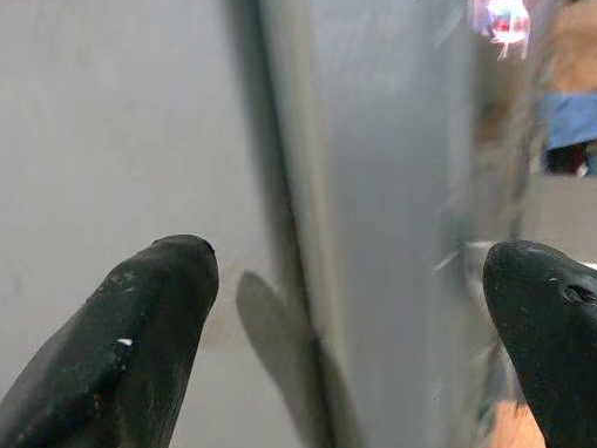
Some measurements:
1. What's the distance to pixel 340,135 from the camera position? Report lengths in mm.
100 millimeters
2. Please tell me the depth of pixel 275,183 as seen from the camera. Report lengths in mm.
112 millimeters
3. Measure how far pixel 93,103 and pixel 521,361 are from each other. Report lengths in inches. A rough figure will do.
4 inches
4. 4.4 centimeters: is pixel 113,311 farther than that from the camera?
Yes
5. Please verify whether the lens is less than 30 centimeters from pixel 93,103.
Yes
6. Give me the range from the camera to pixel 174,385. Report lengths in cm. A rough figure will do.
8 centimeters
